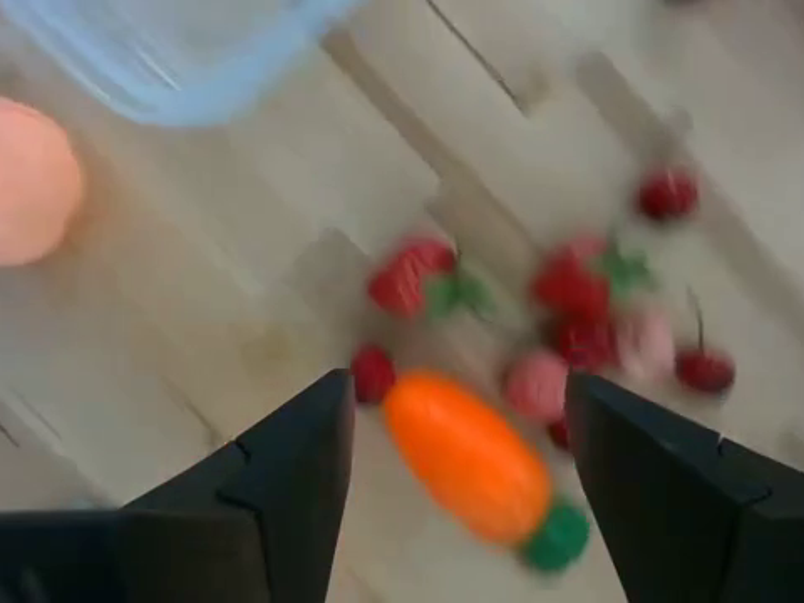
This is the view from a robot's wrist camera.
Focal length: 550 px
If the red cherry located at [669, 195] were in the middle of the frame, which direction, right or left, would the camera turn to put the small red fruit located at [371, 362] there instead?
Left

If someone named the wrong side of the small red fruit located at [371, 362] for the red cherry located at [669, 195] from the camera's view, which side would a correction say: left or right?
Right

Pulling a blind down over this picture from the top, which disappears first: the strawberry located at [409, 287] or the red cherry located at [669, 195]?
The red cherry

